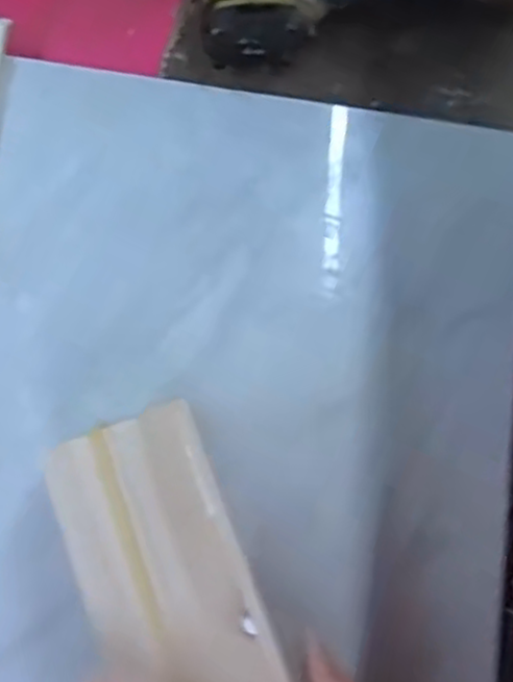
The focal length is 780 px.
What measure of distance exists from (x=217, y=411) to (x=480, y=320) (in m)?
0.15

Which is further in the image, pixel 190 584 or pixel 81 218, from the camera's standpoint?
pixel 81 218

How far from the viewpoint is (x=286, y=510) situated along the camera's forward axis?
40.8 cm

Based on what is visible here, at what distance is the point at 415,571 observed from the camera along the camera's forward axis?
1.351ft

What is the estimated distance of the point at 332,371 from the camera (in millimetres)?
420

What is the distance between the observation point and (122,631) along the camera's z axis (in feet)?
1.01

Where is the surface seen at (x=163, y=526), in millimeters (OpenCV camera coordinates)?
(-37, 70, 311)

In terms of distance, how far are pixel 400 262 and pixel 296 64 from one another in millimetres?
130

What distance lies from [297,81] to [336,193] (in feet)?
0.24

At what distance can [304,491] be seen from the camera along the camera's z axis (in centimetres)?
41.2

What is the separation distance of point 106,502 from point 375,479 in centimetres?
16.0

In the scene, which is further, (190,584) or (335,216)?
(335,216)

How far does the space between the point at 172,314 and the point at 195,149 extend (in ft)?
0.30

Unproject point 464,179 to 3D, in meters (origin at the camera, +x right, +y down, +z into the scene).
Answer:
(0.114, -0.090, 0.436)

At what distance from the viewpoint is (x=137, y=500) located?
310 millimetres

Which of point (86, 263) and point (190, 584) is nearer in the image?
point (190, 584)

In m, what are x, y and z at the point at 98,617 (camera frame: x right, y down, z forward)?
(-0.060, 0.103, 0.308)

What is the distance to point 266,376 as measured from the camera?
0.42m

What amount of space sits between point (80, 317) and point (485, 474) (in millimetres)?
220

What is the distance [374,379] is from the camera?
42.1cm

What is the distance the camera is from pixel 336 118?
16.92 inches
